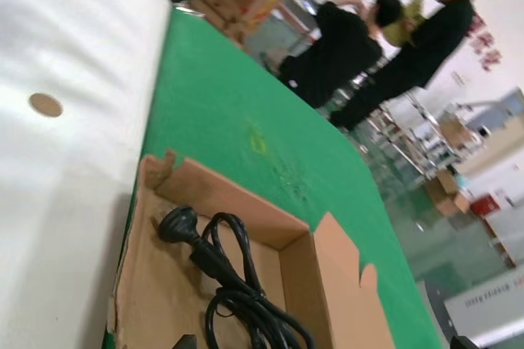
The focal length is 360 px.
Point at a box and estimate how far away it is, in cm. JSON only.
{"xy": [448, 201], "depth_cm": 521.7}
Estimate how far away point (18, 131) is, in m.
0.289
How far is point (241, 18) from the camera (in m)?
1.638
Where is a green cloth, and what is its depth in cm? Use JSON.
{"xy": [222, 111], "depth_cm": 55.0}
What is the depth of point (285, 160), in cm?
61.7
